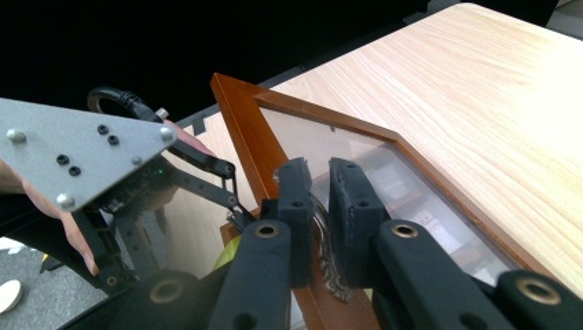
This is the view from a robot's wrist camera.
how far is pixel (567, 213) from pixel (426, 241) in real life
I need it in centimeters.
29.7 cm

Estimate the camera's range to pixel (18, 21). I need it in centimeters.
58.5 cm

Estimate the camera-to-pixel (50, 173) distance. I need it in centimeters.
13.0 cm

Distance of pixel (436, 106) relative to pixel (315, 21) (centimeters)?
54.7 cm

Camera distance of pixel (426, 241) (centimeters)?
6.6 cm

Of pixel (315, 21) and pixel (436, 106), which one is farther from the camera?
Pixel (315, 21)

